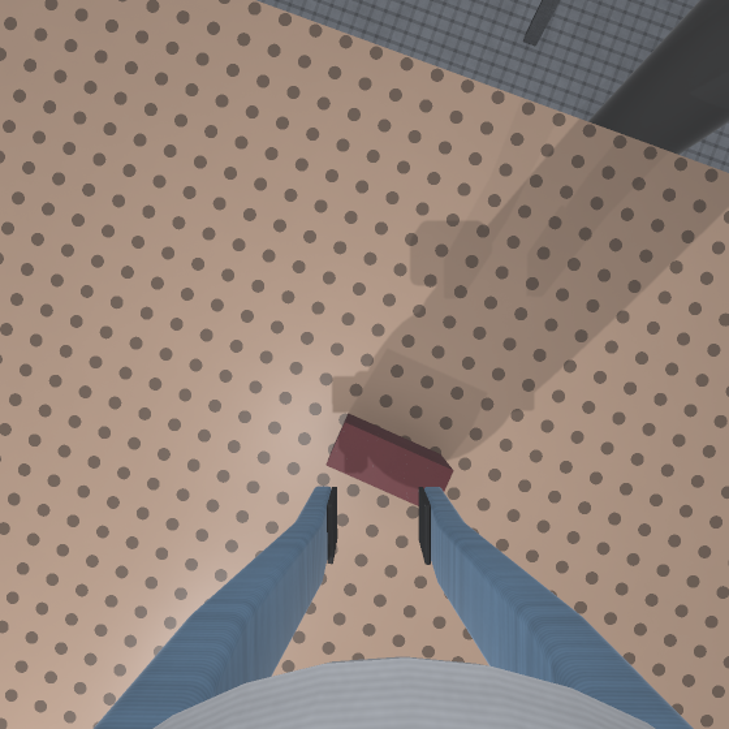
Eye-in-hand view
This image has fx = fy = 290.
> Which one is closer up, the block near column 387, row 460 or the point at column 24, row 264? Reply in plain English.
The block near column 387, row 460.
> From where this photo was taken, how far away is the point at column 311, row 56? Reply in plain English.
191 millimetres from the camera.
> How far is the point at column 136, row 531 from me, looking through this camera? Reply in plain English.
The point at column 136, row 531 sits about 196 millimetres away.
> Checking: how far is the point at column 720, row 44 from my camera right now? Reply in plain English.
About 203 millimetres.
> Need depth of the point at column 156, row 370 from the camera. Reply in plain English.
Roughly 194 millimetres.
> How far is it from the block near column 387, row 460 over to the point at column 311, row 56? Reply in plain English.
They're about 259 millimetres apart.
